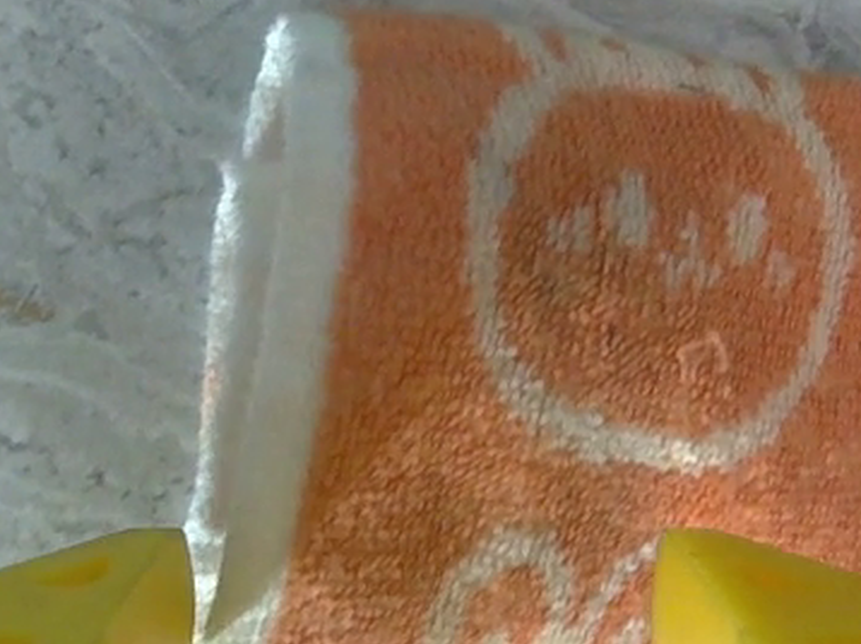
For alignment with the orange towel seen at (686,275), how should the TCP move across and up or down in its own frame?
right: 2.9 centimeters, up: 2.1 centimeters

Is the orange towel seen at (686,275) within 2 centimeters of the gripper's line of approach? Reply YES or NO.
NO

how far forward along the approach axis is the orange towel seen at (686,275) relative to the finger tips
2.5 centimeters

